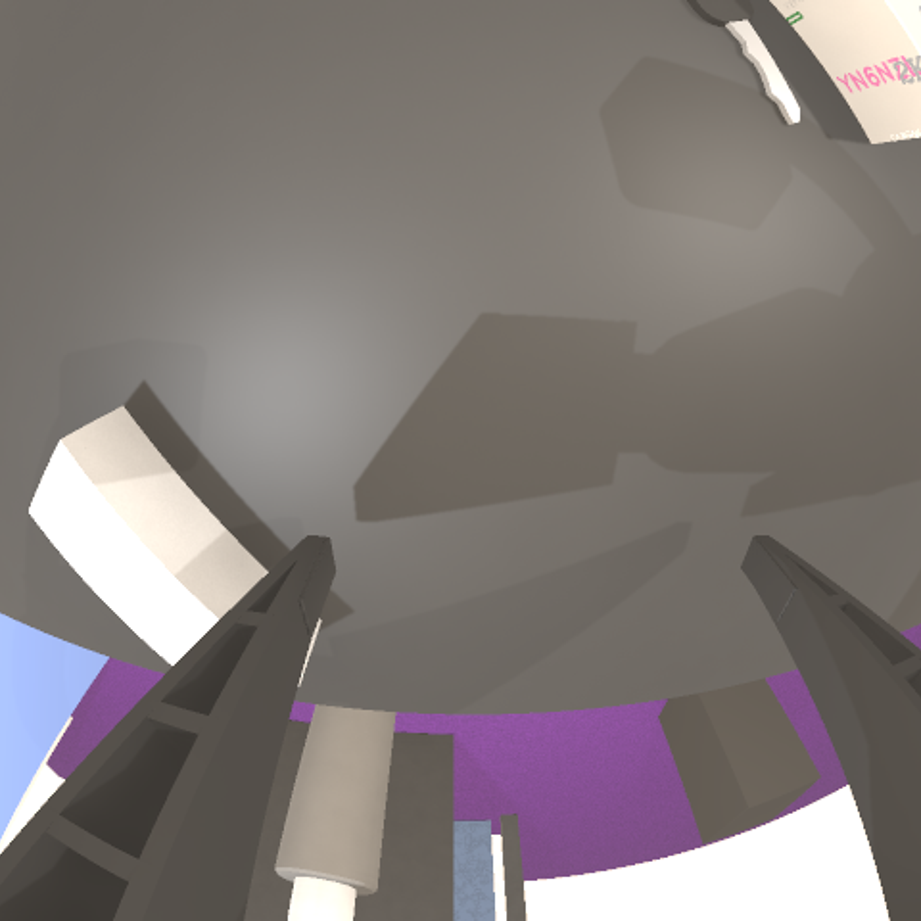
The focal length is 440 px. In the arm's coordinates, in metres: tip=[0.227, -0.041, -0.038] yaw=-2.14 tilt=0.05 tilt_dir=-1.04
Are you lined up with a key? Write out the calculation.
Key: pixel (766, 73)
Spot straight below the gripper: (546, 519)
Error right in the image ≈ 0.051 m
Error up in the image ≈ 0.121 m
Image right, in the arm's axes = (cos(yaw), sin(yaw)) = (cos(-2.14), sin(-2.14)) = (-0.539, -0.842)
Image up, in the arm's axes = (-sin(yaw), cos(yaw)) = (0.842, -0.539)
Move = error right × image right + error up × image up = 0.051 × (-0.539, -0.842) + 0.121 × (0.842, -0.539) = (0.074, -0.108) m
New position = tip + move = (0.227, -0.041) + (0.074, -0.108) = (0.301, -0.149) m
Distance to move = √(0.074² + (-0.108)²) = 0.131 m
Lined up (within 0.02 m)? 0.131 ≥ 0.02, so no
